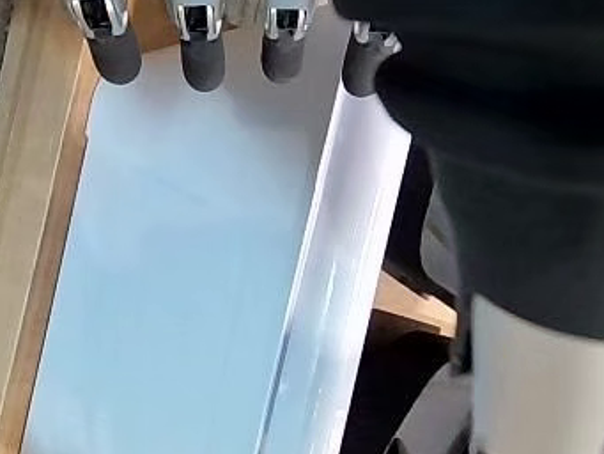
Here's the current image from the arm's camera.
Out of pixel [167, 405] and pixel [59, 160], closest to the camera is pixel [167, 405].
The depth of pixel [468, 89] is 2.4 inches.
The distance between the lens and pixel [309, 261] is 7.3 inches.
Judging by eye, pixel [594, 364] is 2.6 inches from the camera.
